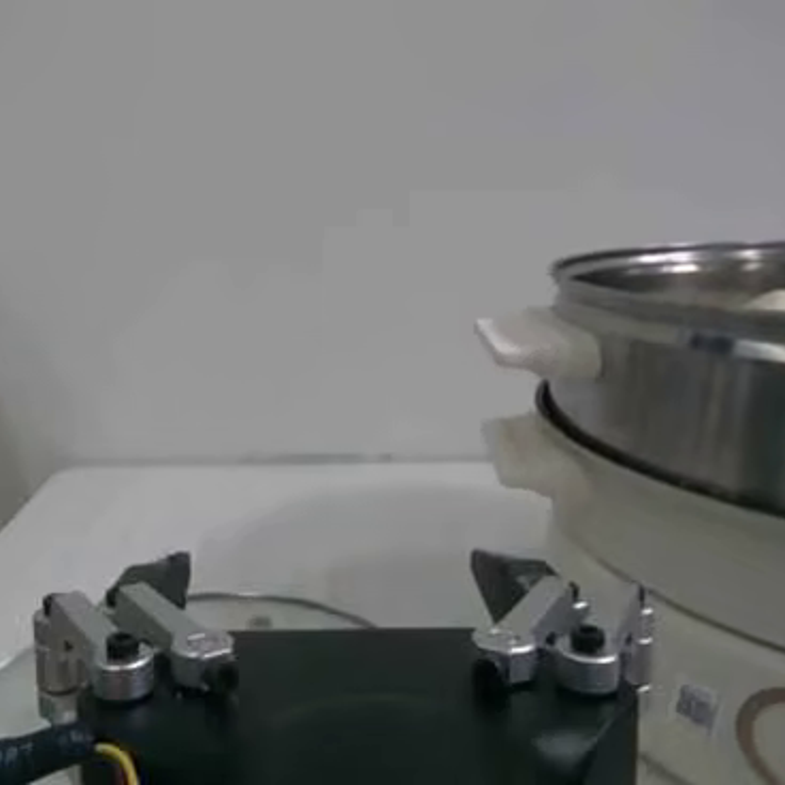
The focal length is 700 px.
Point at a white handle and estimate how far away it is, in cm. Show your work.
Position in the image: (534, 342)
Edge pixels: (483, 343), (596, 343)
Span in the image = 596 - 483 = 113 px
Actual span ~ 5.0 cm
Distance = focal length * actual span / span in the image = 700 * 5.0 / 113 = 31.0 cm
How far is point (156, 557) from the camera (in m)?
0.535
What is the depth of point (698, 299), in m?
0.441
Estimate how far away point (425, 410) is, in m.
0.681
